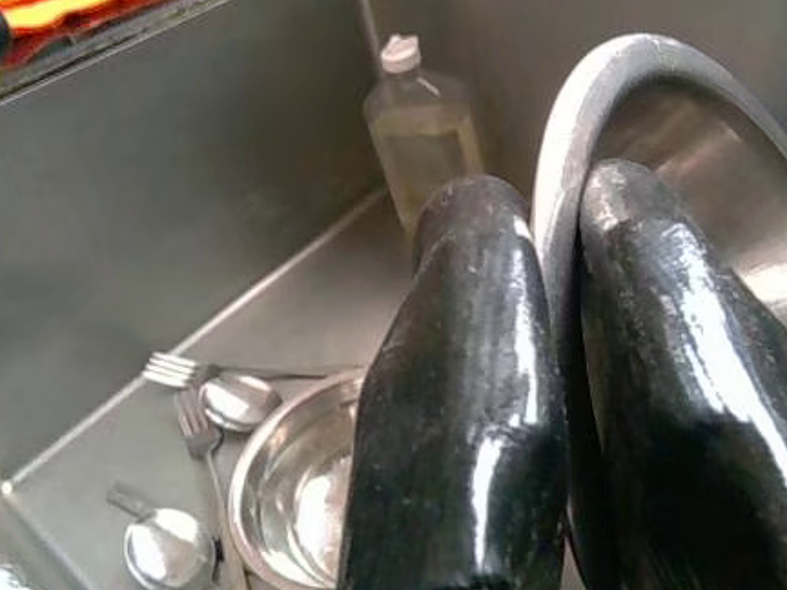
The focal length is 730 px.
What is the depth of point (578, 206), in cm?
9.1
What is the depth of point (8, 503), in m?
0.450
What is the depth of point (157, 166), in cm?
48.2
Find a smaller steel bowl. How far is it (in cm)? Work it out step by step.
Position in the image: (290, 481)
Edges: (275, 587), (301, 395)
Size in the image = √((301 − 275)² + (587 − 395)²) = 194 px
Physical size ≈ 10.5 cm
Distance from the camera = focal length × physical size / size in the image = 730 × 10.5 / 194 = 39.5 cm
